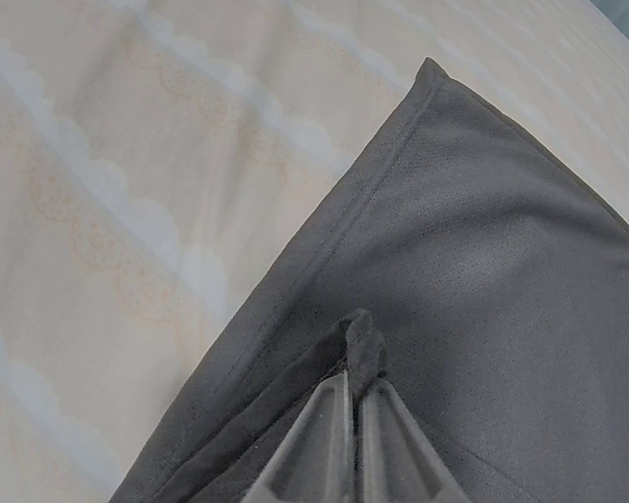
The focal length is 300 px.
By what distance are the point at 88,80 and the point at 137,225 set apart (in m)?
0.085

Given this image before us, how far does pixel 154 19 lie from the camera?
0.448ft

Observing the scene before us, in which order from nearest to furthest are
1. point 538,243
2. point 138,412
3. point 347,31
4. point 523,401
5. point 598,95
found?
point 138,412, point 523,401, point 538,243, point 347,31, point 598,95

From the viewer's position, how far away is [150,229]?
10.9 centimetres

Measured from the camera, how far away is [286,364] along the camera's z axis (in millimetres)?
101

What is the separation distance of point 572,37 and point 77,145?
58.3 cm

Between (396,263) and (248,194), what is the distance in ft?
0.214

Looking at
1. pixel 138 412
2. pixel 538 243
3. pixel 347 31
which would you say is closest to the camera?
pixel 138 412

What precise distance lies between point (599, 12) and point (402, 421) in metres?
1.247

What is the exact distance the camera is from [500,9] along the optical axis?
243 mm

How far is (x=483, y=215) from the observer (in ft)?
0.444

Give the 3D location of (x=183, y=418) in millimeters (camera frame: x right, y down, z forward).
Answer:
(-43, 54, 89)

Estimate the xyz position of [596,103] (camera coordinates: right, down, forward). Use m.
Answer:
(0.315, -0.164, 0.231)

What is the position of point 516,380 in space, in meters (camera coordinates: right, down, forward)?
(0.089, 0.060, 0.115)

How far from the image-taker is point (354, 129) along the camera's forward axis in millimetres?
141

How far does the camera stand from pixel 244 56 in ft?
0.463

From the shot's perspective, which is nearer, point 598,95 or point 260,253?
point 260,253

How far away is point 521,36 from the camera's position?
0.757 feet

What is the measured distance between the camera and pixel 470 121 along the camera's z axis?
6.06 inches

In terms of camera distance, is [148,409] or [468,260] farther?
[468,260]

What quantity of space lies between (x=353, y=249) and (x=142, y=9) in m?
0.185

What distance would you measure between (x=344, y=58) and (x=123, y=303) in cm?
16.4

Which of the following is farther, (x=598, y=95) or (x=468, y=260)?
(x=598, y=95)
